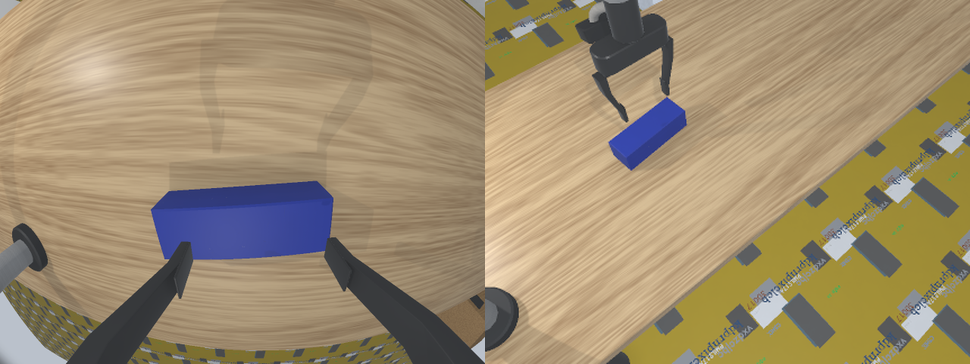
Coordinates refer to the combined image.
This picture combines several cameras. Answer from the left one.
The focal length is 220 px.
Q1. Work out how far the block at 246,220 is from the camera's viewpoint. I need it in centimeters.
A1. 15.7 cm

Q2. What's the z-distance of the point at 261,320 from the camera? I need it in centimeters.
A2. 25.5 cm

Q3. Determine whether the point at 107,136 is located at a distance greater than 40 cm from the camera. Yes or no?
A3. No

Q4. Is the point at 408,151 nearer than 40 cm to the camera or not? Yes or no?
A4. Yes

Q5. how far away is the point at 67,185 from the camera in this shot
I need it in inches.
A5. 8.0 in

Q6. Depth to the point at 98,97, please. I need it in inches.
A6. 6.8 in

